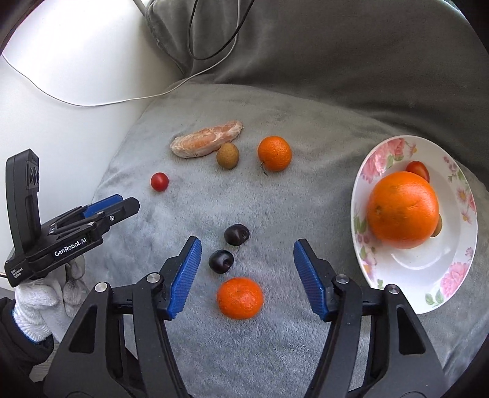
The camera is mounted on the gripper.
[request] For a two-finger grasp, how wide is the dark plum @ [237, 234]? I need it in meters.
[reply] 0.023 m.
[request] Which has the lower depth value, the red tomato @ [160, 181] or the dark plum @ [237, 234]?
[reply] The dark plum.
